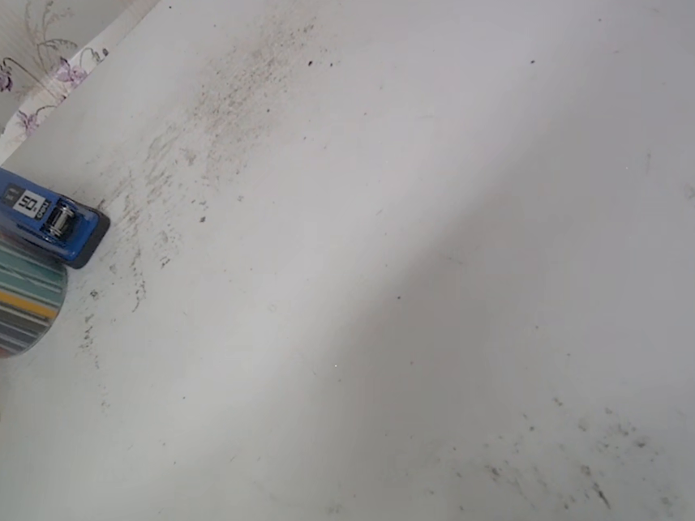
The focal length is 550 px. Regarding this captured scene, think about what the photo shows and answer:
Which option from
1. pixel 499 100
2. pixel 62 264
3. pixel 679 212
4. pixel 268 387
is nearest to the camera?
pixel 679 212

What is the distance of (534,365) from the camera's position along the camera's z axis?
192 millimetres

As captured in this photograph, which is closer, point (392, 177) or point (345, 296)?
point (345, 296)

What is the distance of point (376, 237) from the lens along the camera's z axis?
0.813ft

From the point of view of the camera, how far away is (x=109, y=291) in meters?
0.308

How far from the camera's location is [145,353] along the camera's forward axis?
271mm

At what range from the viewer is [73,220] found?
330 millimetres

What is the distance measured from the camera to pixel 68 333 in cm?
30.6

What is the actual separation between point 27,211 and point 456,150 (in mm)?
252

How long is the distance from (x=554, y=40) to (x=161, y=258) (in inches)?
8.69

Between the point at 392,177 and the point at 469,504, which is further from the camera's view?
the point at 392,177

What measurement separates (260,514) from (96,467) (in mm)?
99

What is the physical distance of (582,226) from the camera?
0.211 metres

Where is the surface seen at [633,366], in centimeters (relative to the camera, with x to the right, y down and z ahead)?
(9.1, 3.3, 18.0)

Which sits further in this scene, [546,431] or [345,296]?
[345,296]

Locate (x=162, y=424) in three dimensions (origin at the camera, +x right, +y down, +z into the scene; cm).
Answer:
(-8.7, 7.3, 24.5)

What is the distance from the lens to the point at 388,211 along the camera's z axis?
9.96 inches

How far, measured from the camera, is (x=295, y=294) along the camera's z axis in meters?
0.251

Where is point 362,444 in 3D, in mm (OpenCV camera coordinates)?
(5, 65, 202)

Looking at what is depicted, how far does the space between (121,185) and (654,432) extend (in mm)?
322

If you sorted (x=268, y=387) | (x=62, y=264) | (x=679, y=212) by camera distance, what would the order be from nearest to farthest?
(x=679, y=212) → (x=268, y=387) → (x=62, y=264)

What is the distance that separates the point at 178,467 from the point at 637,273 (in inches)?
7.64

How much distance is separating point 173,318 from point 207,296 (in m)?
0.021
